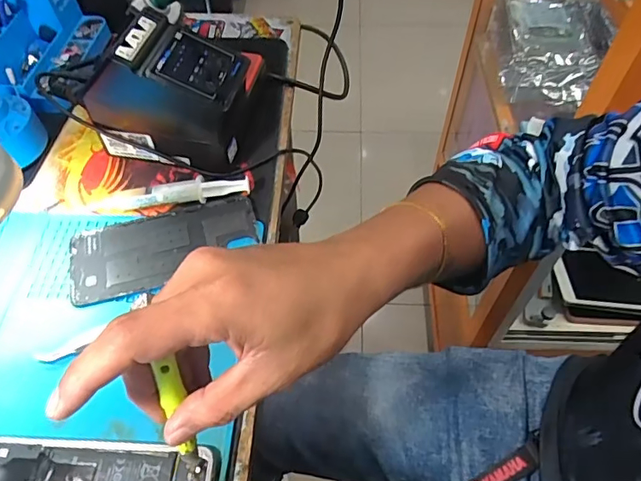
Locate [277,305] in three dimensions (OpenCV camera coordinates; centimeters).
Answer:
(-1.9, 2.9, 21.7)

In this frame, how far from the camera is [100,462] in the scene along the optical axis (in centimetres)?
30.8

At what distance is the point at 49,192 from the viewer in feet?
1.50

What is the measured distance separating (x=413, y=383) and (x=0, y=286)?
0.38m

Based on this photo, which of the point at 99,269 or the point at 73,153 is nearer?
the point at 99,269

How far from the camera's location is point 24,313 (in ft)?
1.24

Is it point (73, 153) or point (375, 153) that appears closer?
point (73, 153)

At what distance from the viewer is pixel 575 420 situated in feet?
1.25

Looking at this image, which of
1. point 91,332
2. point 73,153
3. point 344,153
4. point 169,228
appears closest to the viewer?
point 91,332

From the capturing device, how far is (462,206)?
0.32m

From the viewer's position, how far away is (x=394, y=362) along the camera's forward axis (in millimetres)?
526

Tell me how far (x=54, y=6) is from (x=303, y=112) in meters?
0.29

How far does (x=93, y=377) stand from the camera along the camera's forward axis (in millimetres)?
194

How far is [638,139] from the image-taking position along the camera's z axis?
31.1 cm

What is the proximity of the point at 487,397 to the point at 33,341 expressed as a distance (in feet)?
1.30

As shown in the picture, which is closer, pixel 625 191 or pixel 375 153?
pixel 625 191

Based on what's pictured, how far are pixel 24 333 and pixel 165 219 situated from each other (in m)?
0.14

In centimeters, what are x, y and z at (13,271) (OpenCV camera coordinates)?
(-24.9, 2.5, 40.0)

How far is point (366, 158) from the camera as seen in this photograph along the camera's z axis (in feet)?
4.53

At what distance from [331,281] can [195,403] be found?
0.09 m

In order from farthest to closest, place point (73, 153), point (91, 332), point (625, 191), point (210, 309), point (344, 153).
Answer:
1. point (344, 153)
2. point (73, 153)
3. point (91, 332)
4. point (625, 191)
5. point (210, 309)

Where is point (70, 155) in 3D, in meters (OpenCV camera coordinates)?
(-0.244, -0.083, 0.481)

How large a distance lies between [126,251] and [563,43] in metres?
0.65
